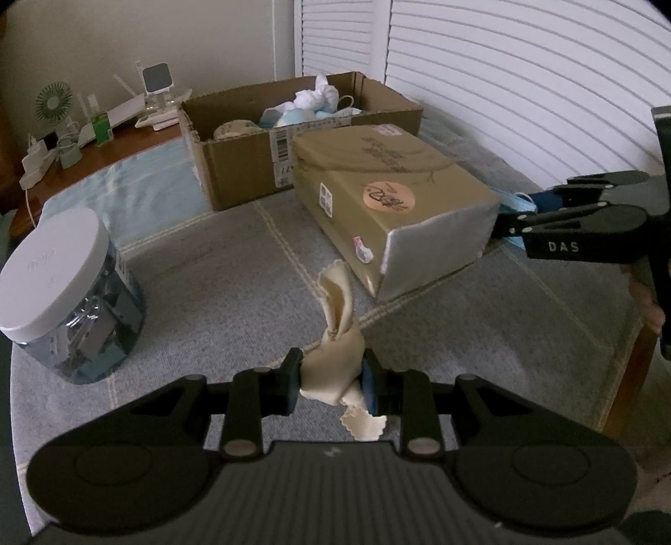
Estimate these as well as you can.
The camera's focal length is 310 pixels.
> dist the cream cloth located at [335, 334] to the open cardboard box located at [250, 155]? Use millimeters.
~167 mm
> Checking: how far is the wooden shelf located at [87, 154] from my camera right now? Use millimeters.
~504 mm
> Say the depth of the open cardboard box located at [250, 155]. Use millimeters.
~228 mm
> Let me check the distance from the spot at [213, 162] to the wooden shelf located at [87, 154]. Use millimeters.
~579 mm
> Q: distance between the spot at [173, 143] and the closed tan box located at [390, 209]? Use millimeters.
~342 mm
> How far do you reckon the spot at [121, 359] is from the spot at [478, 326]? Use millimeters.
~229 mm
> Report the depth value at the closed tan box located at [390, 209]. Use millimeters.
~159 mm
